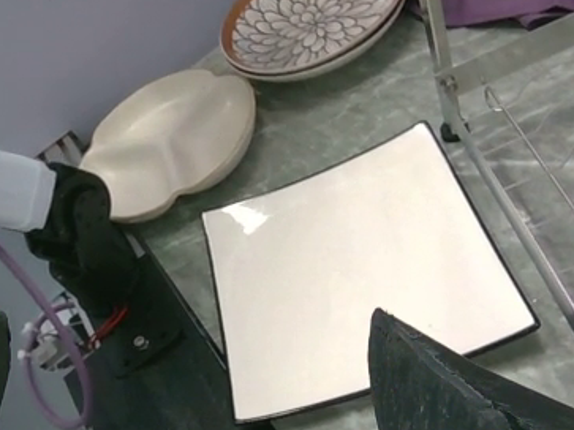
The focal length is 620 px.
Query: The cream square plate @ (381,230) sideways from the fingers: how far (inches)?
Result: 5.5 to the right
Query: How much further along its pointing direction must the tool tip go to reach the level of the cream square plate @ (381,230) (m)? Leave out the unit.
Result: 0.248
